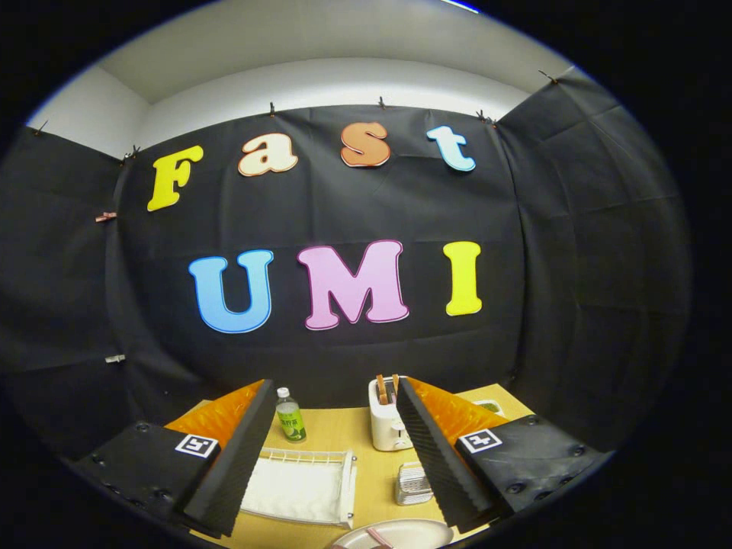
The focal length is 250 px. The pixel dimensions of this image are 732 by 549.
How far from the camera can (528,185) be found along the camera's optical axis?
84.6 centimetres

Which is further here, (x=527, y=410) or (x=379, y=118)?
(x=379, y=118)

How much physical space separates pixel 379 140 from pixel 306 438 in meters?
1.175

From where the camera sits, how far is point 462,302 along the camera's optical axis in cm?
85.2

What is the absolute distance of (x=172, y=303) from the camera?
70.1 cm

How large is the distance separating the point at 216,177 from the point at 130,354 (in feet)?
2.969

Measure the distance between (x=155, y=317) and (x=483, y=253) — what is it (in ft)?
4.224

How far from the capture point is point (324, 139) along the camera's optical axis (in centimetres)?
81.0

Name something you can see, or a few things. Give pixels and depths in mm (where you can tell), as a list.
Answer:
- pale plate (399, 535)
- white toaster (388, 423): 438 mm
- small metal basket (413, 483)
- wooden table (369, 464): 416 mm
- small bottle (290, 415): 487 mm
- white dish rack (300, 488)

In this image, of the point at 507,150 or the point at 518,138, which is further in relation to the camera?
the point at 507,150

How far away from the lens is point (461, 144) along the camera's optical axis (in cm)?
89.3

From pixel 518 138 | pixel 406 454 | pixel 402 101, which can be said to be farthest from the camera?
pixel 402 101

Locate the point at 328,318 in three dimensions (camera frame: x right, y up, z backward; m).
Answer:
(-0.118, -0.158, -0.770)

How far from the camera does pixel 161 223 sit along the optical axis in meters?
0.699

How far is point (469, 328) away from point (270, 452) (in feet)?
2.614

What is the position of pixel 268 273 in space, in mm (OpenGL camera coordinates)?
(-308, 6, -752)

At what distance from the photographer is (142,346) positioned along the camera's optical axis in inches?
26.10

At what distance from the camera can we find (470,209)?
876 millimetres
